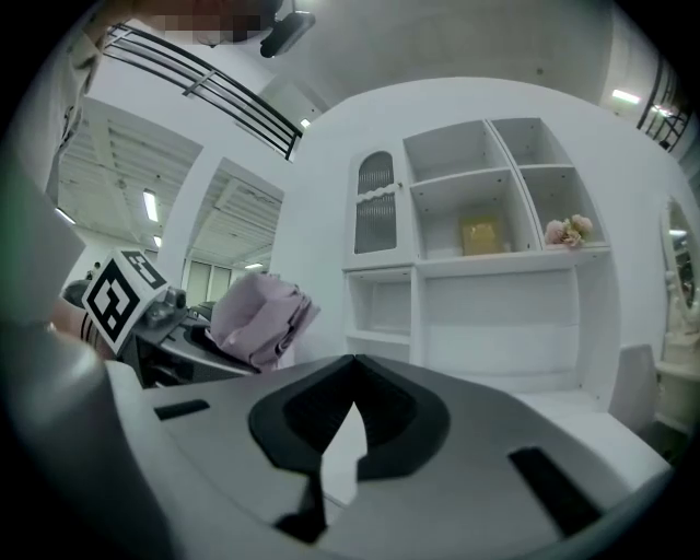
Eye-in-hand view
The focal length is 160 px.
[request] Depth to pixel (455, 146), please.
[reply] Around 60.6 centimeters
[request] Which object, pixel (254, 230) or pixel (376, 212), has more distance to the camera?
[reply] Pixel (254, 230)
[request] How far back from the lens is pixel (298, 352)?
[reply] Around 111.6 centimeters
[request] which one closer to camera, pixel (457, 155) or pixel (329, 278)?
[reply] Pixel (457, 155)
[request] In this photo, does pixel (420, 195) lie less than 37 centimeters from the point the shot was taken from?
[reply] No
